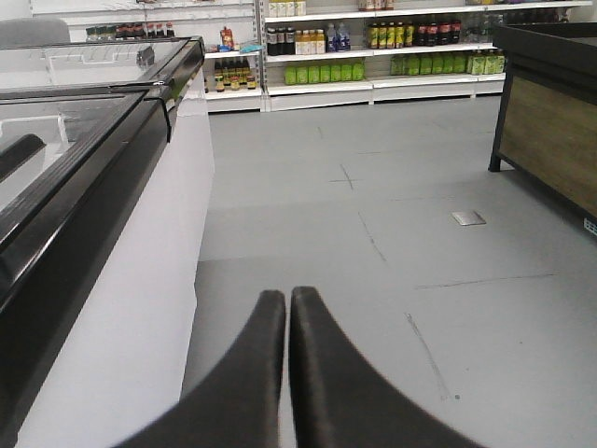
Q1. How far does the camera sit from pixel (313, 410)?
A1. approximately 6.9 centimeters

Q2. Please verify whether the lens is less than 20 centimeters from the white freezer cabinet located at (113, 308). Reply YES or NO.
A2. NO

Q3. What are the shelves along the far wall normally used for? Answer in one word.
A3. Storage

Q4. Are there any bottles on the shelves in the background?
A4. Yes, there are.

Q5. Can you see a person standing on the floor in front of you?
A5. No, nobody is there.

